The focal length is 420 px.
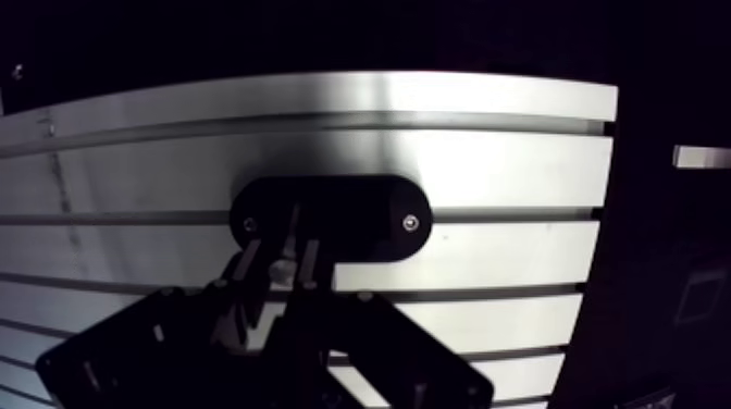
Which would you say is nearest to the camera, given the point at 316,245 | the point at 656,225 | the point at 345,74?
the point at 316,245

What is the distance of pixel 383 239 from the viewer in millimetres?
209

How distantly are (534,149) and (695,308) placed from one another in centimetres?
20.5

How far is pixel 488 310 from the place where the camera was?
0.785ft

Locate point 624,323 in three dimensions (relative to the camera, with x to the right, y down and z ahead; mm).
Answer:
(187, 76, 245)

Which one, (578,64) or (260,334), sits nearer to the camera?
(578,64)

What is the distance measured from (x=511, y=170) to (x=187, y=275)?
19.5 cm

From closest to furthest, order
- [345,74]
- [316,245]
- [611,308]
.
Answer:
[316,245] < [345,74] < [611,308]

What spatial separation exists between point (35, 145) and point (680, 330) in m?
0.488

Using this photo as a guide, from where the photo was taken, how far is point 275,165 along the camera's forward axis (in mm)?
209

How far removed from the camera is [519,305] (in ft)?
0.779

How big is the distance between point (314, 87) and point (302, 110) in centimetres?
1.3

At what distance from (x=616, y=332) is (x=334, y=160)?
0.227 meters

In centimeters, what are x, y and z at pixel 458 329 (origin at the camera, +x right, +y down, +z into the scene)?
(5.9, 6.9, 24.4)

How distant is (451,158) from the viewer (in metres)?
0.205

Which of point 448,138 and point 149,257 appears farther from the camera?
point 149,257

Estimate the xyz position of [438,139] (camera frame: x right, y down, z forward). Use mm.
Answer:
(38, -38, 202)

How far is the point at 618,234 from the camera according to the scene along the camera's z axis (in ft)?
0.722

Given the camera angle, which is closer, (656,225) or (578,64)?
(578,64)

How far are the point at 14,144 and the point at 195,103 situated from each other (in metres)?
0.147

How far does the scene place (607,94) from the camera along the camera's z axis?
0.619 feet

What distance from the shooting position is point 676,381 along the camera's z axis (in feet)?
0.889

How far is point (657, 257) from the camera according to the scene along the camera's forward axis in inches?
8.87
